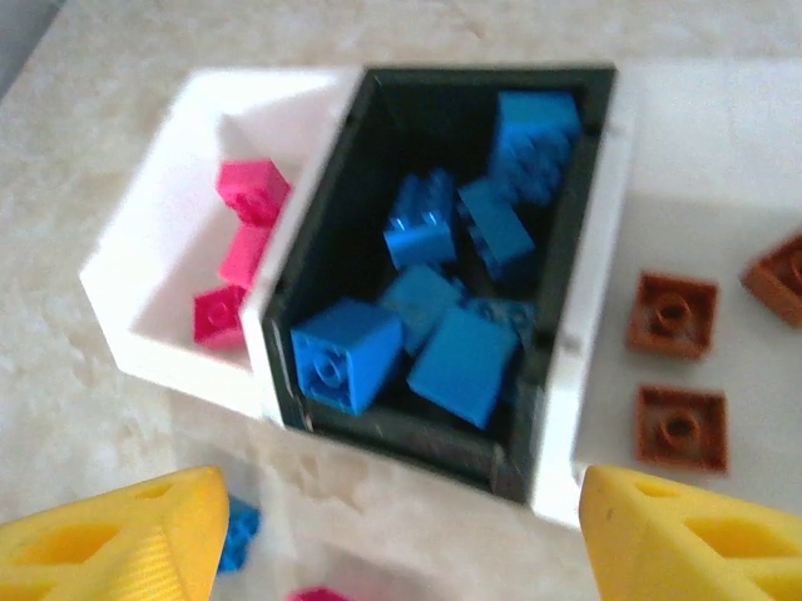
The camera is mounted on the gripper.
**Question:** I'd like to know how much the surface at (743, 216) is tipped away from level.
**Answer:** approx. 3 degrees

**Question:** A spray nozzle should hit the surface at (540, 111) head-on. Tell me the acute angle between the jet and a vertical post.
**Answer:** approx. 14 degrees

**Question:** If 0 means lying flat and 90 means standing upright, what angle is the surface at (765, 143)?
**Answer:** approx. 90 degrees

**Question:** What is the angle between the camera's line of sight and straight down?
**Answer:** approx. 29 degrees

